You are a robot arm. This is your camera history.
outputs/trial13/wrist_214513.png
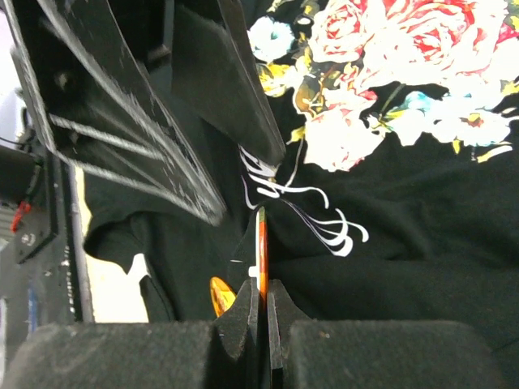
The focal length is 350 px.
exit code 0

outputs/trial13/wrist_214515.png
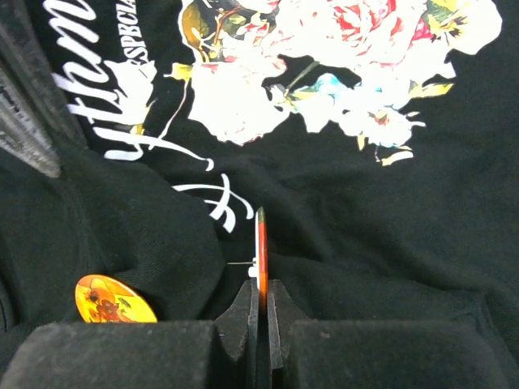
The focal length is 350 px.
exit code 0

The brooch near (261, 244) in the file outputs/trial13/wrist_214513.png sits 133 mm from the camera.
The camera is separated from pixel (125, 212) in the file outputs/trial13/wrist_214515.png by 152 mm.
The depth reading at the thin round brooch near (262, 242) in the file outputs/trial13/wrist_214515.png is 130 mm.
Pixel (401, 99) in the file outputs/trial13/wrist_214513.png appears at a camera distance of 206 mm.
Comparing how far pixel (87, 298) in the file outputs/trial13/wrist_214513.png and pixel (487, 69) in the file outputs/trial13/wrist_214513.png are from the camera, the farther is pixel (87, 298) in the file outputs/trial13/wrist_214513.png.
